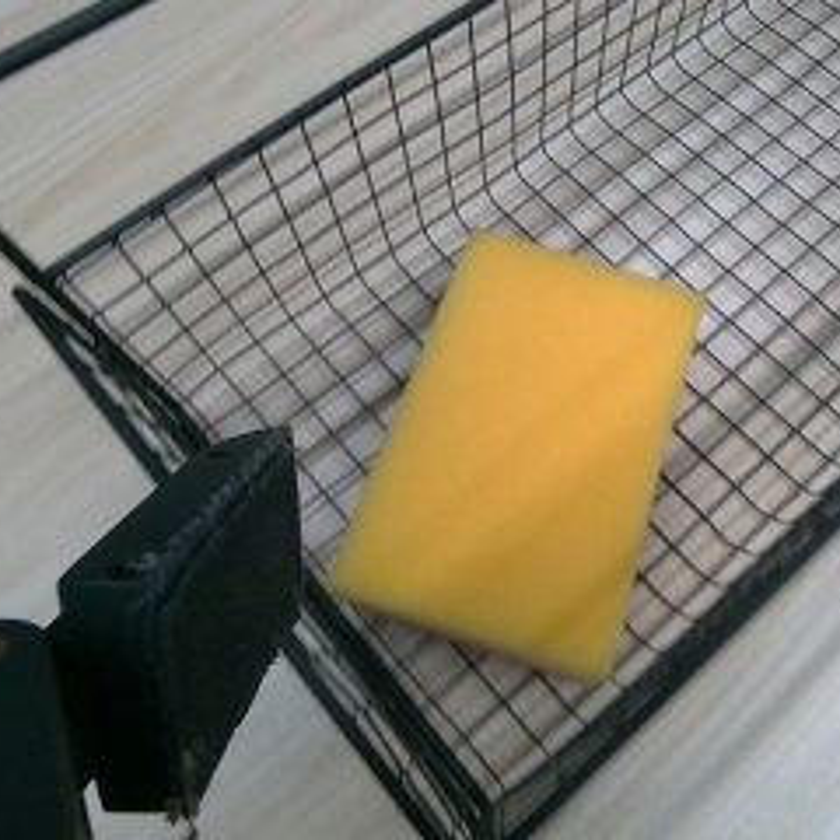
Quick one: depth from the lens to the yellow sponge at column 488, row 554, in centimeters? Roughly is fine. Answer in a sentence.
In camera coordinates, the yellow sponge at column 488, row 554 has a depth of 18 centimeters.

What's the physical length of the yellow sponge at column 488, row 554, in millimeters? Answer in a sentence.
The span of the yellow sponge at column 488, row 554 along its longest direction is 105 millimeters.

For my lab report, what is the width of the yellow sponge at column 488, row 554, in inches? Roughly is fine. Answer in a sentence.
The width of the yellow sponge at column 488, row 554 is 3 inches.

